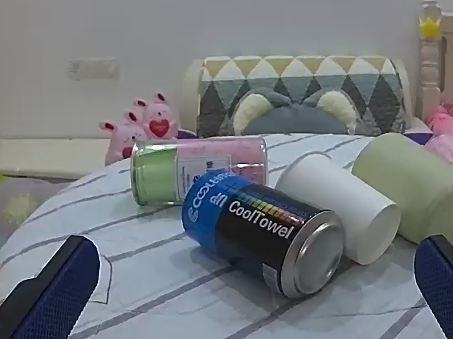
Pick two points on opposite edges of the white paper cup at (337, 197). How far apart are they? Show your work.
True span ≈ 10.1 cm
Endpoints: (297, 158), (388, 248)
Span in the image = sqrt((388 - 297)^2 + (248 - 158)^2) = 128 px
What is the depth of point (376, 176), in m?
0.306
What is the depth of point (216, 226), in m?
0.259
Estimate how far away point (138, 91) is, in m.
1.458
